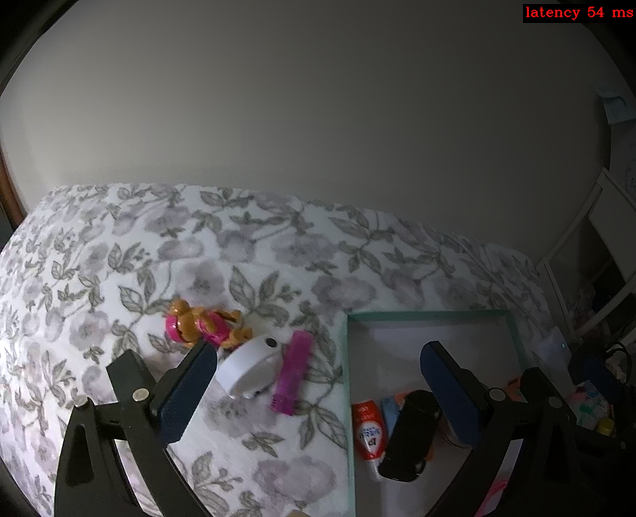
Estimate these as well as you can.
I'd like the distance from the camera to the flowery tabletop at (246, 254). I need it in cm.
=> 28.7
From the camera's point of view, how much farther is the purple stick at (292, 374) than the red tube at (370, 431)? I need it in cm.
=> 3.8
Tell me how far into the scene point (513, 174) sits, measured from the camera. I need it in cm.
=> 28.4
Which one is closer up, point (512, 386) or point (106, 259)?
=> point (512, 386)
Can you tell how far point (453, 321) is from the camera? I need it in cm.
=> 24.8
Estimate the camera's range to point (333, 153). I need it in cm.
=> 32.4
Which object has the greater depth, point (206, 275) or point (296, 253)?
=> point (296, 253)
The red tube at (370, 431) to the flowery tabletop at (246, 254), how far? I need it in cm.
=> 23.3
